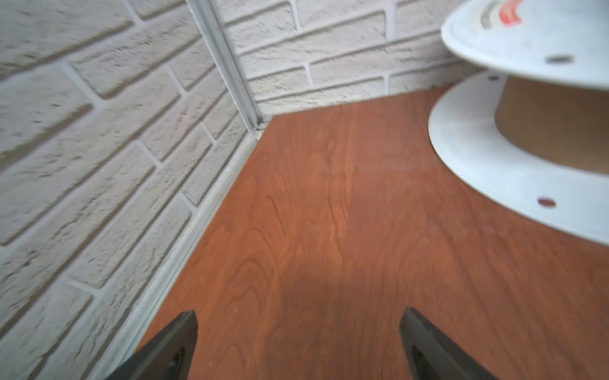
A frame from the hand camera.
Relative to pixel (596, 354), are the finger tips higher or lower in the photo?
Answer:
Higher.
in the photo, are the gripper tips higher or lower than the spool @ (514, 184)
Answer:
Lower.
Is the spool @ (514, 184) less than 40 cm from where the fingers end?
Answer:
Yes.
